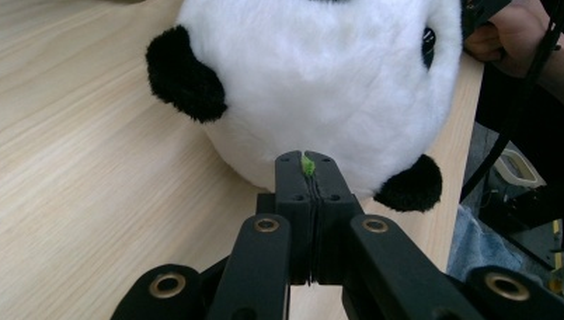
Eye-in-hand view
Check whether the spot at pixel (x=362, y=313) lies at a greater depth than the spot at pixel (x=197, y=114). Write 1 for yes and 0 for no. 0
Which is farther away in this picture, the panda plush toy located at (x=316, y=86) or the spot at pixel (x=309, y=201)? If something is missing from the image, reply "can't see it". the panda plush toy located at (x=316, y=86)
